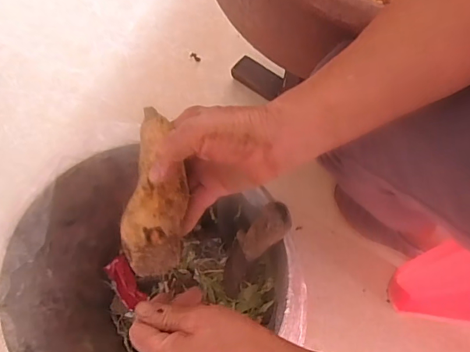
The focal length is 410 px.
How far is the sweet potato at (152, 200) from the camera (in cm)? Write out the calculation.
Opposite edges: (164, 117), (143, 279)
True span: about 13.3 cm
Apparent span = sqrt((164 - 143)^2 + (279 - 117)^2) = 163 px
Depth = focal length * true span / apparent span = 410 * 13.3 / 163 = 33.5 cm
